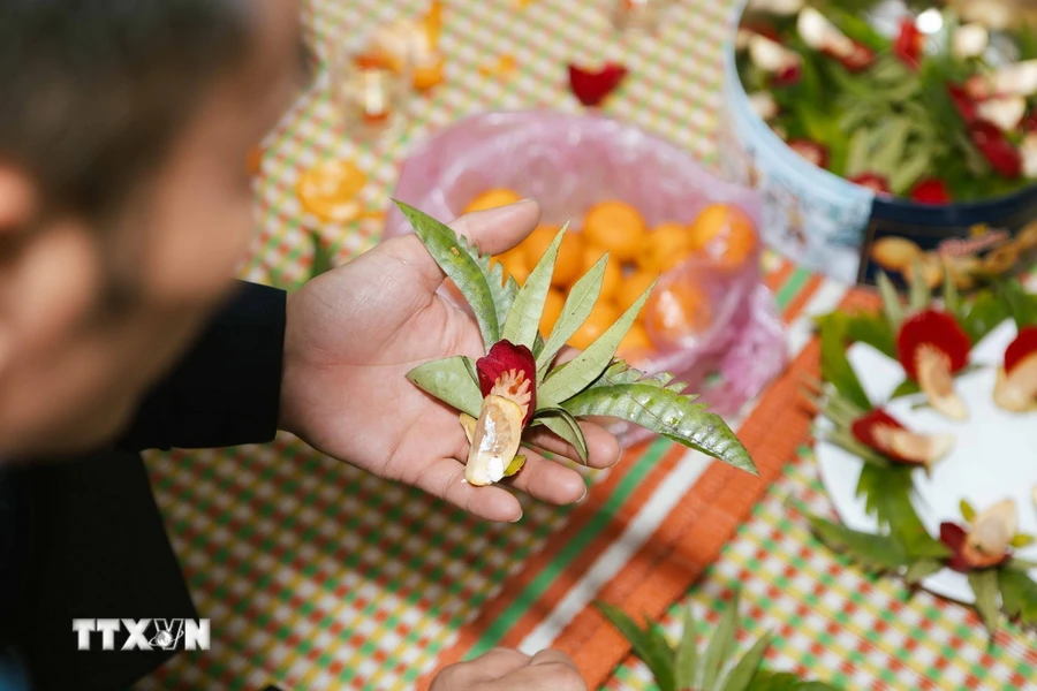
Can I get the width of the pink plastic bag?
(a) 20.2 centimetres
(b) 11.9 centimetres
a
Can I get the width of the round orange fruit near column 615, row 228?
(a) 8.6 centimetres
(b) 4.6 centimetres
b
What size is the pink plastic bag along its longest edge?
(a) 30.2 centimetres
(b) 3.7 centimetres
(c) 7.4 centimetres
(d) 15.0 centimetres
a
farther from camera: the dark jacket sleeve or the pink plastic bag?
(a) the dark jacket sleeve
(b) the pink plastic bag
b
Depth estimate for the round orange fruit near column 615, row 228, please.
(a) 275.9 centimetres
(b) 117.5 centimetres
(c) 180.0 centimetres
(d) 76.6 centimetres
b
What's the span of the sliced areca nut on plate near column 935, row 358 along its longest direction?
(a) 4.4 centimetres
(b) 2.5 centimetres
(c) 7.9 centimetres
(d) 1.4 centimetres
c
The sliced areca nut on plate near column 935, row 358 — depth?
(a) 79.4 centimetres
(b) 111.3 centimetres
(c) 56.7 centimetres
b
